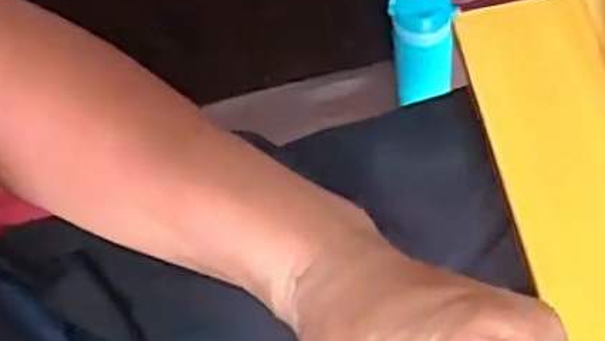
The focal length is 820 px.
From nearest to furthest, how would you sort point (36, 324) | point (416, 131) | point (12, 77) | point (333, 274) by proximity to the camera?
point (333, 274), point (12, 77), point (36, 324), point (416, 131)

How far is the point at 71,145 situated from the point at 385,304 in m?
0.15

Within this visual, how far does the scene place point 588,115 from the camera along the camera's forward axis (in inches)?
16.47

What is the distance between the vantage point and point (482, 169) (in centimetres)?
46.1

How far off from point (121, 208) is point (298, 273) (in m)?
0.09

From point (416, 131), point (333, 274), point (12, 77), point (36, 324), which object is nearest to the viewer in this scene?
point (333, 274)

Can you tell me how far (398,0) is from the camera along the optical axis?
807 millimetres

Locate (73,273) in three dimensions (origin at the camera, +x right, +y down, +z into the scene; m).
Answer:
(-0.117, 0.053, 0.433)

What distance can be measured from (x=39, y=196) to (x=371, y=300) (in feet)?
0.57

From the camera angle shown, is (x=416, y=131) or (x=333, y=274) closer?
(x=333, y=274)

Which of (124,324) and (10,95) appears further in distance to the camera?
(124,324)

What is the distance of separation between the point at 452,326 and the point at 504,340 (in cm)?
1.7

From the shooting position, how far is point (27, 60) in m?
0.35

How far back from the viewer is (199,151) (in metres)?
0.34

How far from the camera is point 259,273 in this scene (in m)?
0.31

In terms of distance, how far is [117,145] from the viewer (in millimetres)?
340

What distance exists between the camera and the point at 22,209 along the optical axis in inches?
18.63

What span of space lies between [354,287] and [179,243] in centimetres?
8.9

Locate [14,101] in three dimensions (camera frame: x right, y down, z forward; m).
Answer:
(-0.119, -0.029, 0.354)

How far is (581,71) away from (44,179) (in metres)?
0.27

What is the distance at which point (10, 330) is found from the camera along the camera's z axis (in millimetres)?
413

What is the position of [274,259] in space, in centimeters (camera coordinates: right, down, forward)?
(-1.0, 3.2, 30.2)
